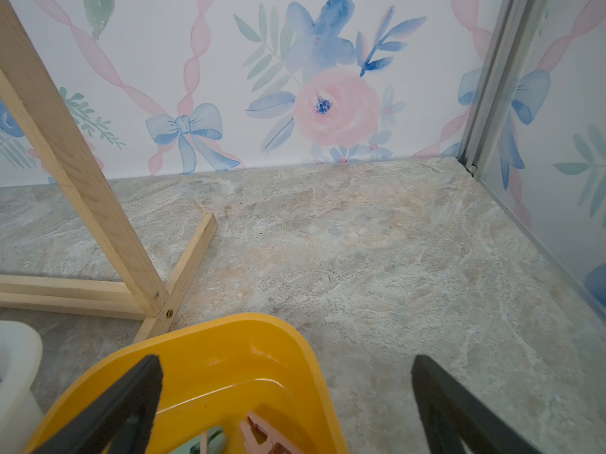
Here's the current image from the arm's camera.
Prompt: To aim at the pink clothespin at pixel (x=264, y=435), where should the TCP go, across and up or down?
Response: I'd say 18 mm to the left and 112 mm down.

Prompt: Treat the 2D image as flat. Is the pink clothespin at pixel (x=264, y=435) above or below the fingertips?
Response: The pink clothespin at pixel (x=264, y=435) appears below the fingertips in the 2D image.

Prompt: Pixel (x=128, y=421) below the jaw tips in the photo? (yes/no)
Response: Yes.

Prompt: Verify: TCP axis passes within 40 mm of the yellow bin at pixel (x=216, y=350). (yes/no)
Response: no

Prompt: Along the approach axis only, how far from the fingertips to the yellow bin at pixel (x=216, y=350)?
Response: 69 mm in the pointing direction.

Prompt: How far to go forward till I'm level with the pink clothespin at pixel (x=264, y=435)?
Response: Roughly 35 mm.

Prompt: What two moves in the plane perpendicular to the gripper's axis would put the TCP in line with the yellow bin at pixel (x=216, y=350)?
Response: The in-plane displacement from the gripper axis to the yellow bin at pixel (x=216, y=350) amounts to 56 mm to the left and 78 mm down.

